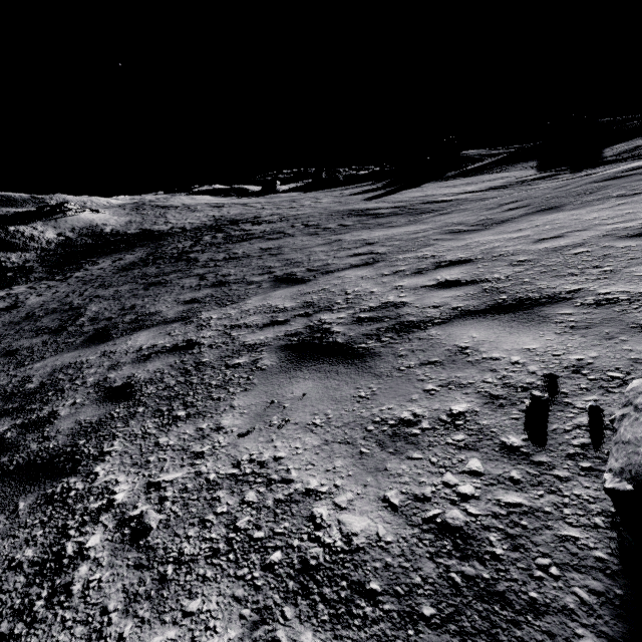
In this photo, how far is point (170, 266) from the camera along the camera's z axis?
44.2 feet

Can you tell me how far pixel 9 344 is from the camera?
795 centimetres

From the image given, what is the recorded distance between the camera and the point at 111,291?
36.9ft

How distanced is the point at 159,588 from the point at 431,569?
111cm

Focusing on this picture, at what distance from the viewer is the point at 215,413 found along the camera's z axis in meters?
2.66

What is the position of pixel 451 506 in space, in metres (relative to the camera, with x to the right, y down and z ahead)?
(0.52, 0.74, 1.28)

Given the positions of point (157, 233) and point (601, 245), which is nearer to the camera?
point (601, 245)

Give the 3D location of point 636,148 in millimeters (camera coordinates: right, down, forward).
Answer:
(18673, -10183, 19000)

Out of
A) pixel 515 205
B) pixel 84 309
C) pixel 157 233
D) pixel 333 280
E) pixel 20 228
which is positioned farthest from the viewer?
pixel 20 228

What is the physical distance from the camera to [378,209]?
60.5 feet

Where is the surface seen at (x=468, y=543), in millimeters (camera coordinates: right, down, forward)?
(524, 786, 1136)

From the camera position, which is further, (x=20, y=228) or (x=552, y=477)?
(x=20, y=228)

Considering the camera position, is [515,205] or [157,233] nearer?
[515,205]

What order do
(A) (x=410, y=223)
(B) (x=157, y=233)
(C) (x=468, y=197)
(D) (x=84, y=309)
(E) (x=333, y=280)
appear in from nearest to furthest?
(E) (x=333, y=280), (D) (x=84, y=309), (A) (x=410, y=223), (C) (x=468, y=197), (B) (x=157, y=233)

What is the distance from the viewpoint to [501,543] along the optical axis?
1.10m

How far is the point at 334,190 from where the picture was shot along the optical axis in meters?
57.7

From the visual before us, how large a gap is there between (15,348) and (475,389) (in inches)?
388

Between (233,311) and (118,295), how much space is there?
21.9ft

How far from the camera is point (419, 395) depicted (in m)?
2.04

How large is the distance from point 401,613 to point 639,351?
6.04 ft

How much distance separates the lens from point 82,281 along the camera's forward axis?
14.7 metres

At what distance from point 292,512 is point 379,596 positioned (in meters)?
0.54

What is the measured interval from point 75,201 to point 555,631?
80.2 meters
